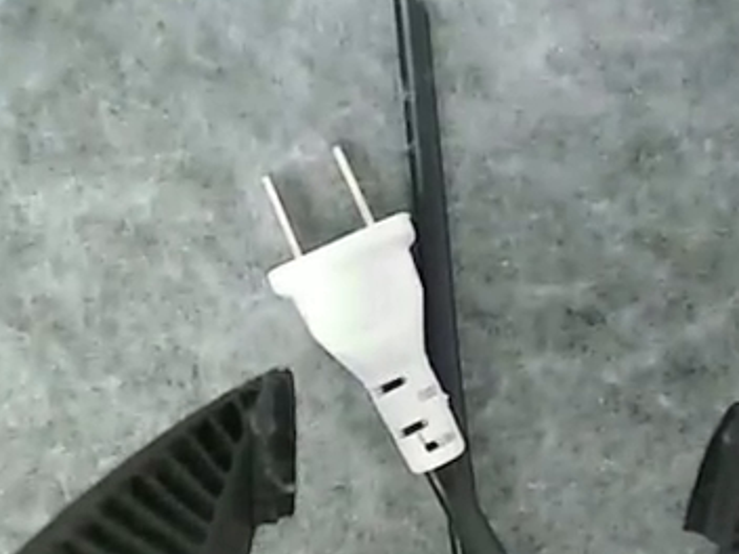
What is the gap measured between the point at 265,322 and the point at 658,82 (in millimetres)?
77

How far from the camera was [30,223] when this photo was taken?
157mm

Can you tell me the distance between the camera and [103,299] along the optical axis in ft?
0.518

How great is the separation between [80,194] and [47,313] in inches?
0.81

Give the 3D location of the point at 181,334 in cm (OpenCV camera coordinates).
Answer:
(-3.1, 1.0, 15.9)

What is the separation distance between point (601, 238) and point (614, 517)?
4.8 cm

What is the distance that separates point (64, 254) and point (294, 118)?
0.145 ft

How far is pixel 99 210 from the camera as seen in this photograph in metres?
0.157

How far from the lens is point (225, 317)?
0.159 m

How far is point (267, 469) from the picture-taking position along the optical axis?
118mm

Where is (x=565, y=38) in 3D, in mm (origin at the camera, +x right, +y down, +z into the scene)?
(33, -39, 156)

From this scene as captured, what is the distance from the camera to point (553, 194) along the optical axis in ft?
0.519

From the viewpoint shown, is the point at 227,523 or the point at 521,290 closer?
the point at 227,523

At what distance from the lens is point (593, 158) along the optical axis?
0.158 m

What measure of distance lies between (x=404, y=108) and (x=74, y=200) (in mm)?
56

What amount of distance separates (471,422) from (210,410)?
0.186ft

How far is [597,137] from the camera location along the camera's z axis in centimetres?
15.8

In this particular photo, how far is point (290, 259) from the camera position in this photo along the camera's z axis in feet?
0.518

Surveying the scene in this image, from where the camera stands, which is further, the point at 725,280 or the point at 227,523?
the point at 725,280

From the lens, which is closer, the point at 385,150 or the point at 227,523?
the point at 227,523

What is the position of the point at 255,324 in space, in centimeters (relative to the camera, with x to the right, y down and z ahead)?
(-1.9, 0.8, 15.9)
